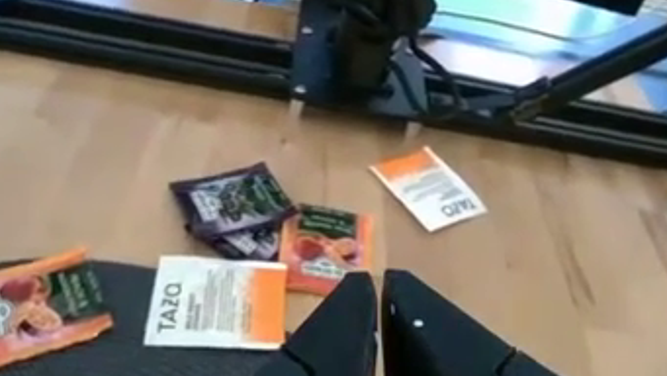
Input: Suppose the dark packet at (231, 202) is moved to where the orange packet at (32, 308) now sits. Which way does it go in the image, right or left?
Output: left
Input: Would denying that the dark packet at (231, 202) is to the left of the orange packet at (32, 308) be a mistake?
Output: no
